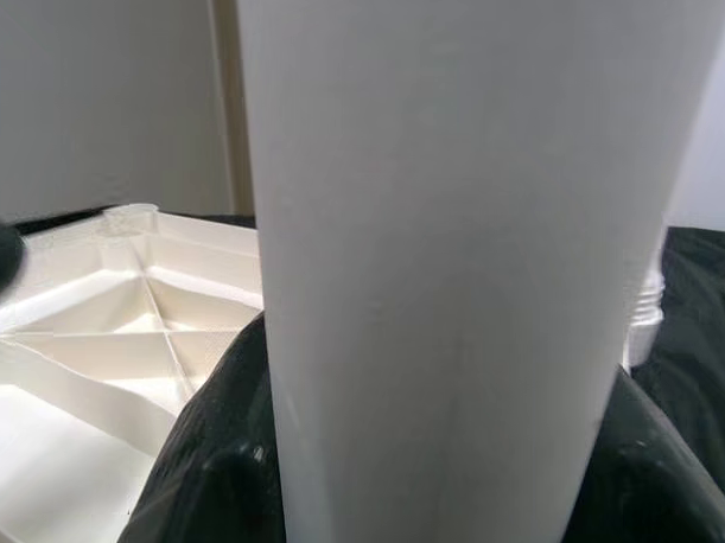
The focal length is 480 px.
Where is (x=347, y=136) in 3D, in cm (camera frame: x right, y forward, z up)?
(-0.2, 5.0, 1.4)

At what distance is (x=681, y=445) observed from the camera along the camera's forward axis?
0.203 feet

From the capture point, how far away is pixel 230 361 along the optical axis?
70 mm

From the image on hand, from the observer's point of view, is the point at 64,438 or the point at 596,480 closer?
the point at 596,480

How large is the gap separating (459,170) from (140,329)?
354 mm

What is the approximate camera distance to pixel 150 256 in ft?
1.432

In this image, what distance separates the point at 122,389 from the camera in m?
0.247

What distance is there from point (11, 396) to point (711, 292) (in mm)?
514

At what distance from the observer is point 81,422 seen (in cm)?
24.1

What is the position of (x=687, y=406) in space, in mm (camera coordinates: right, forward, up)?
(182, 270, -75)

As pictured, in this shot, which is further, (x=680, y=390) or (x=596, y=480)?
(x=680, y=390)

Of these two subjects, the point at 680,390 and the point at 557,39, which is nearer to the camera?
the point at 557,39

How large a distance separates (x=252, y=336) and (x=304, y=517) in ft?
0.087

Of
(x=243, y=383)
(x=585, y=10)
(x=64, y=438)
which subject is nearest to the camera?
(x=585, y=10)

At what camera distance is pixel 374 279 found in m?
0.055

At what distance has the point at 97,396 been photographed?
25.1 cm

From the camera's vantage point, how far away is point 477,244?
0.172ft

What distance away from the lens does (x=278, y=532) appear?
0.061 meters

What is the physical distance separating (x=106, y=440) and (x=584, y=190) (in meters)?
0.248

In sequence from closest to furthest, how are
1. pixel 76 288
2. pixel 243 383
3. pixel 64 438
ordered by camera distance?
1. pixel 243 383
2. pixel 64 438
3. pixel 76 288

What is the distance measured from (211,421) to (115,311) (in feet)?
1.095

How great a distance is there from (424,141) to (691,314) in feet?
1.335

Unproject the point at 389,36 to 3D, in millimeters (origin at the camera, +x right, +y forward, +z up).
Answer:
(3, 46, 23)
